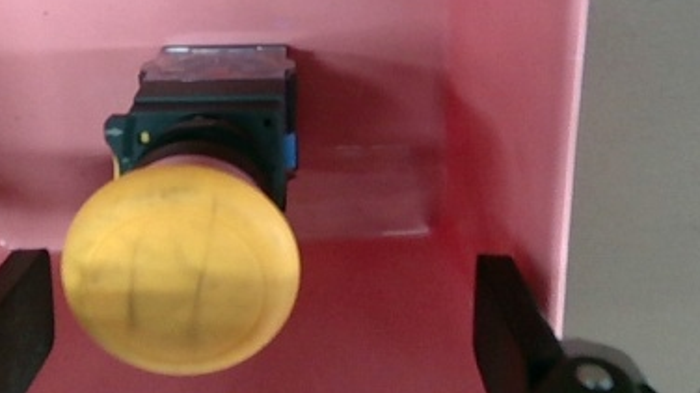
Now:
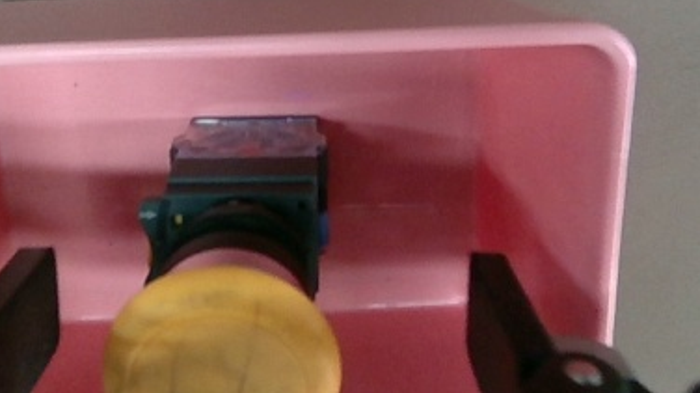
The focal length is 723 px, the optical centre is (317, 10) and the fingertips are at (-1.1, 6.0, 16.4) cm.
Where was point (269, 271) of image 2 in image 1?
[228, 172]
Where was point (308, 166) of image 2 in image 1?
[275, 87]
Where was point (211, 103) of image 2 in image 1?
[182, 32]
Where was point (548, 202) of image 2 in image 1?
[507, 121]
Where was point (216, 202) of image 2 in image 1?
[182, 118]
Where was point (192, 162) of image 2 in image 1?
[160, 84]
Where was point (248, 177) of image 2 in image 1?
[215, 97]
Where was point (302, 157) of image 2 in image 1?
[270, 79]
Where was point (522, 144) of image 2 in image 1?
[484, 65]
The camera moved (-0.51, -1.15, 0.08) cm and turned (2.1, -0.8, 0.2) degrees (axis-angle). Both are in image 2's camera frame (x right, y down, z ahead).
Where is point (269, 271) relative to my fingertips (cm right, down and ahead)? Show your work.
Match in image 1: (228, 172)
Lens distortion: small
Corrected for the turn = (228, 172) rotated by (-2.1, 0.8, -0.2) degrees = (238, 200)
Shift in y = 200 - 271 = -71 px
Pixels from centre = 200 - 10 = 190 px
Depth = (focal length * move down - pixels from centre * move ahead) / shift = (723 * (-1.15) - 190 * 0.08) / (-71) = (-831.45 - 15.2) / (-71) = -846.65 / (-71) = 11.9 cm
Right of the camera = (x - centre x) * depth / focal length = (269 - 317) * 11.9 / 723 = -0.8 cm
Down from the camera = (y - centre y) * depth / focal length = (271 - 10) * 11.9 / 723 = 4.3 cm
Offset = (right, down, depth) - fingertips = (-0.8, 4.3, 11.9) - (-1.1, 6.0, 16.4) = (0.3, -1.7, -4.5) cm
If I closed now, would that point be between the fingertips? no
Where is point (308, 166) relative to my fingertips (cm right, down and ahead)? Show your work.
Match in image 1: (275, 87)
Lens distortion: small
Corrected for the turn = (275, 87) rotated by (-2.1, 0.8, -0.2) degrees = (285, 114)
Shift in y = 114 - 166 = -52 px
Pixels from centre = 114 - 10 = 104 px
Depth = (focal length * move down - pixels from centre * move ahead) / shift = (723 * (-1.15) - 104 * 0.08) / (-52) = (-831.45 - 8.32) / (-52) = -839.77 / (-52) = 16.1 cm
Right of the camera = (x - centre x) * depth / focal length = (308 - 317) * 16.1 / 723 = -0.2 cm
Down from the camera = (y - centre y) * depth / focal length = (166 - 10) * 16.1 / 723 = 3.5 cm
Offset = (right, down, depth) - fingertips = (-0.2, 3.5, 16.1) - (-1.1, 6.0, 16.4) = (0.9, -2.5, -0.3) cm
If I closed now, would that point be between the fingertips? no
